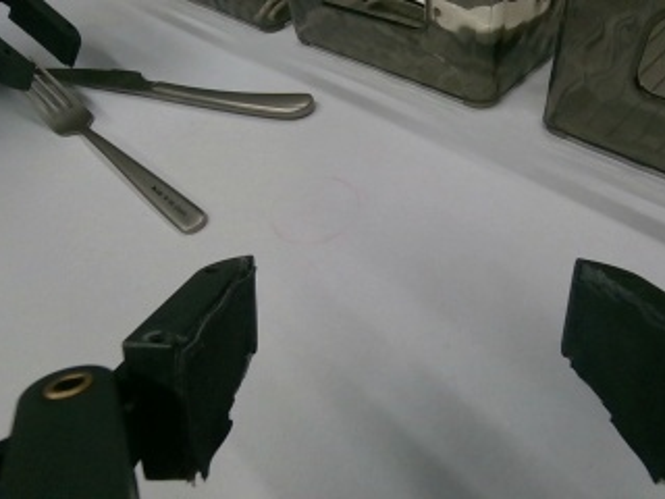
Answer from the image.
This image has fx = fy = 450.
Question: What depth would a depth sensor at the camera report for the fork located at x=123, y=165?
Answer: 244 millimetres.

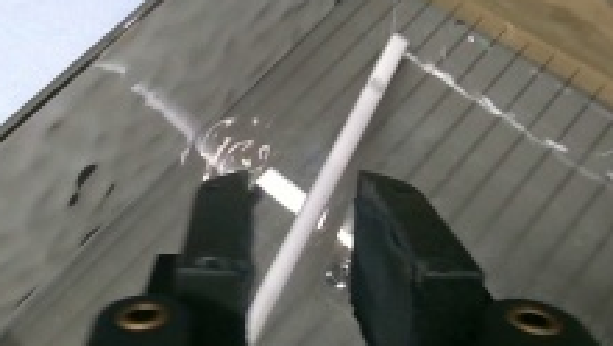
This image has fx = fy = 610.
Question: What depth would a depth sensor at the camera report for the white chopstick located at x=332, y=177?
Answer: 218 millimetres.

